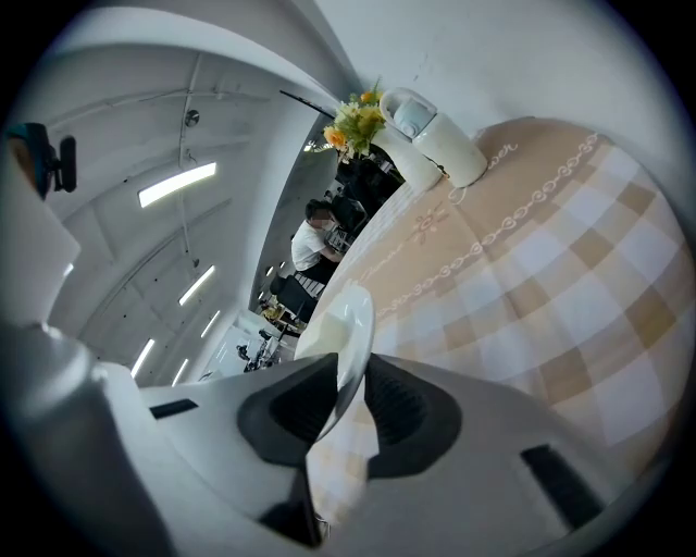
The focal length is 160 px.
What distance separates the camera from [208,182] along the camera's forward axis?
2.143 metres

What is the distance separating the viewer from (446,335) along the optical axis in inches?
6.04

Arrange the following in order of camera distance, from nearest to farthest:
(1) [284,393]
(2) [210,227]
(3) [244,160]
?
(1) [284,393] → (3) [244,160] → (2) [210,227]

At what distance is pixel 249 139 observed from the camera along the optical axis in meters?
2.250

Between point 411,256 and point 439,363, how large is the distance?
20.9 centimetres

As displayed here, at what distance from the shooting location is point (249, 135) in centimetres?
218.0

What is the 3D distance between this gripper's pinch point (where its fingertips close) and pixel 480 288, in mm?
154

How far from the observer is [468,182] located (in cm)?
23.4

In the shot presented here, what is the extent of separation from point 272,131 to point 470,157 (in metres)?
3.365

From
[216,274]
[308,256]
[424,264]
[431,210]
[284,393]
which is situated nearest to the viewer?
[284,393]

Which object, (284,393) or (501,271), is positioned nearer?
(284,393)

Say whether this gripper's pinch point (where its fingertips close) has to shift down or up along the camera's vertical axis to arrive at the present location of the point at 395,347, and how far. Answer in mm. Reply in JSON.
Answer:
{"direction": "down", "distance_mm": 52}

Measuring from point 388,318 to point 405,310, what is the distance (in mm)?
37

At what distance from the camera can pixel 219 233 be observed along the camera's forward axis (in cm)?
346.3

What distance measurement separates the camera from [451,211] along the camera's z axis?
25.6 centimetres

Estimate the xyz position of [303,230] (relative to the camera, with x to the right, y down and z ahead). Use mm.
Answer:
(-465, -441, 1640)

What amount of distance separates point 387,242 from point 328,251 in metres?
1.271

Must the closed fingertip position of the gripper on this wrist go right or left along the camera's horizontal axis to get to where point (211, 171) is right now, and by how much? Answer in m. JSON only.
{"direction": "left", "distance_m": 1.915}

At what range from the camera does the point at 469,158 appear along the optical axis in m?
0.206

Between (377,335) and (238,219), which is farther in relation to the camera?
(238,219)

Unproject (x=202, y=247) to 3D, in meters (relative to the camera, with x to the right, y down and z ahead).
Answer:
(-3.413, -0.584, 3.065)

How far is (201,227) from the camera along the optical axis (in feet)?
8.779

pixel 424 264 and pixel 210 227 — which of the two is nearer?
pixel 424 264

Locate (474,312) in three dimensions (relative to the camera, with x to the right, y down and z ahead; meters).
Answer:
(0.126, 0.040, 0.138)

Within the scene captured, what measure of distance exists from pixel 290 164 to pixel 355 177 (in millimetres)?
2207

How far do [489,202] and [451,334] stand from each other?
19.0cm

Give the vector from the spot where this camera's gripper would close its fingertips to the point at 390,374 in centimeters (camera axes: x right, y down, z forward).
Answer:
(2.9, 0.0, -3.2)
